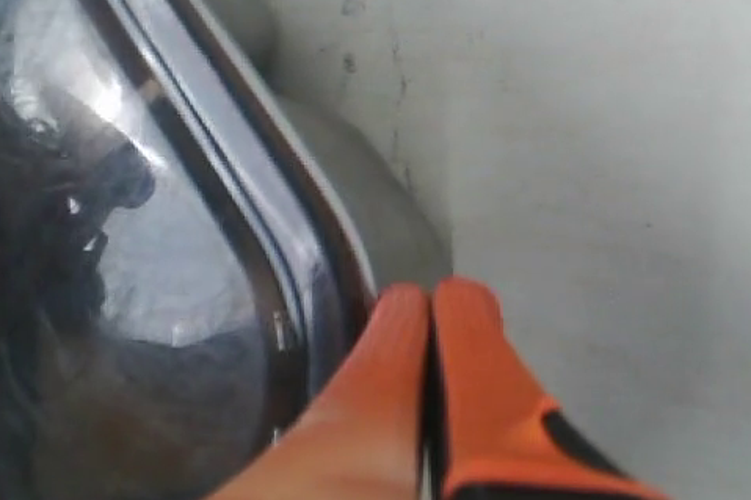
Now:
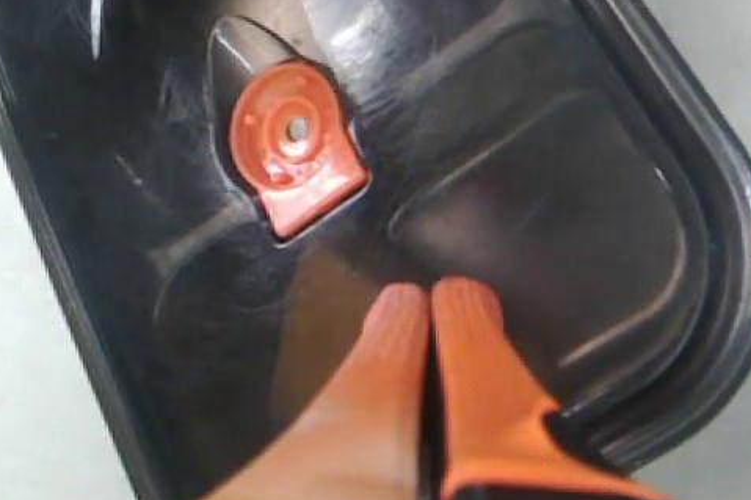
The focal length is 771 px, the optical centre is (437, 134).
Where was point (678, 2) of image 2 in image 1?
[398, 4]
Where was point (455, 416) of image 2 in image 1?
on the gripper
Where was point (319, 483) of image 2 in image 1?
on the gripper
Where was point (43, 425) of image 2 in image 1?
out of view
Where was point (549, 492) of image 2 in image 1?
on the gripper
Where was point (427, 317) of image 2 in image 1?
on the gripper
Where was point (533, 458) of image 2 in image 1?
on the gripper
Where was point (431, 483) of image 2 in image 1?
on the gripper
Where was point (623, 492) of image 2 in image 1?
on the gripper
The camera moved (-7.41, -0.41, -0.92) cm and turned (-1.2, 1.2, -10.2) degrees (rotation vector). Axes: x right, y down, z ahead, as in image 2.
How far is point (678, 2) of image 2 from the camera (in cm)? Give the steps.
Same point in image 1: (398, 4)
Lens distortion: small
Without the rotation = (398, 4) rotated by (1.2, -1.2, 10.2) degrees = (407, -19)
Shift in x = 407 - 678 = -271 px
Pixels from centre = 407 - 437 = -30 px
Depth = (focal length * move right - pixels from centre * move ahead) / shift = (771 * (-7.41) - (-30) * (-0.92)) / (-271) = (-5713.11 - 27.6) / (-271) = -5740.71 / (-271) = 21.2 cm
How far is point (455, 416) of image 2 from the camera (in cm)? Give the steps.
Same point in image 1: it moves with the camera, so can't triangulate
Depth ~ 8.1 cm
